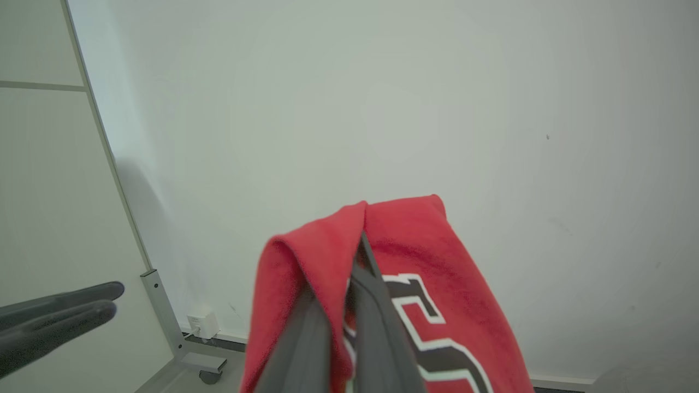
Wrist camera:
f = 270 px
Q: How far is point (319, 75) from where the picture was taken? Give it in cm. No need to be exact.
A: about 56 centimetres
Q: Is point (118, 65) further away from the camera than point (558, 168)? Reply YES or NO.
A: YES
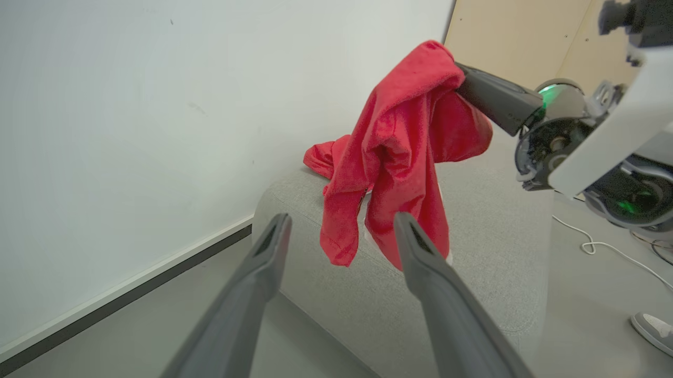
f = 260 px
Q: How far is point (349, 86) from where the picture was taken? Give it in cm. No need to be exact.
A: about 98 centimetres
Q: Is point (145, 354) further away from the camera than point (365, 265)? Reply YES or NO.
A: YES
